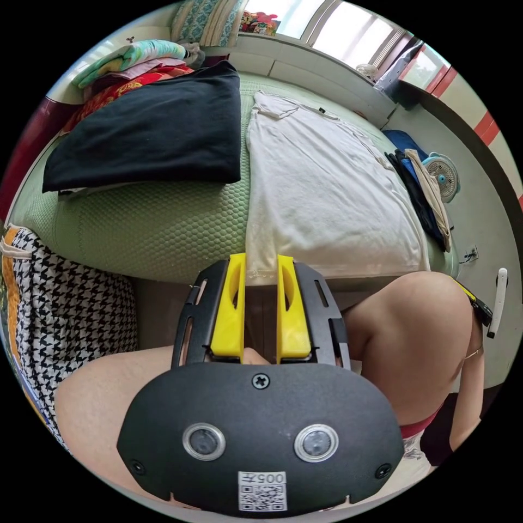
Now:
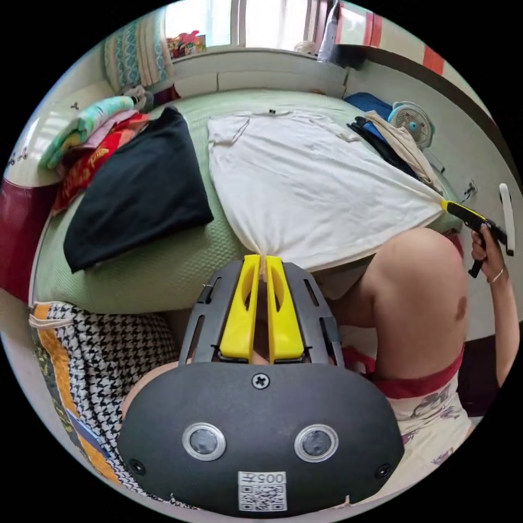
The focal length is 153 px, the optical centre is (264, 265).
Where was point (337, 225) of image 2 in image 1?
[365, 241]
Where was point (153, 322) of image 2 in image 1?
[119, 285]
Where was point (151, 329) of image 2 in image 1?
[113, 292]
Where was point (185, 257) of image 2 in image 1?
[184, 215]
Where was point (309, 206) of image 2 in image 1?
[344, 210]
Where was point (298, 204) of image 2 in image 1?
[334, 204]
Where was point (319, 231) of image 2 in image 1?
[348, 240]
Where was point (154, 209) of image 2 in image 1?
[170, 142]
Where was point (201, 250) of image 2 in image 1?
[208, 213]
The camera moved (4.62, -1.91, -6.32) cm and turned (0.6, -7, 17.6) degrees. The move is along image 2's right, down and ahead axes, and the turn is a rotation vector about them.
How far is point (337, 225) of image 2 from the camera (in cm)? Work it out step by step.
Same point in image 1: (365, 241)
Lens distortion: too large to triangulate
Depth by eye ≈ 29.2 cm
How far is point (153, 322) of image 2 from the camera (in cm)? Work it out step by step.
Same point in image 1: (119, 285)
Lens distortion: too large to triangulate
Depth by eye ≈ 49.0 cm
